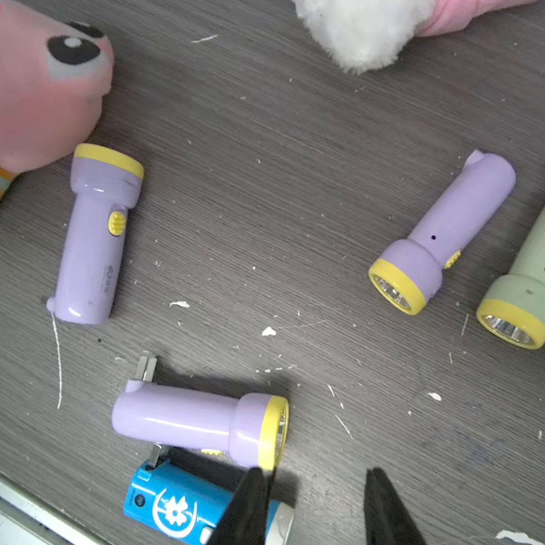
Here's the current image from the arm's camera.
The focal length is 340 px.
Along the approach direction, how far must the gripper still advance to reach the pink plush near (13, 72) in meters? Digits only.
0.182
depth from camera for the green torch near (518, 311)
Give it in meters. Digits only.
0.214
How far am I from the purple flashlight near (106, 172), measured at the fingertips in meters? Digits only.
0.253
Is the pink plush near (13, 72) left or right of the gripper, and by how much in meters?
left 0.197
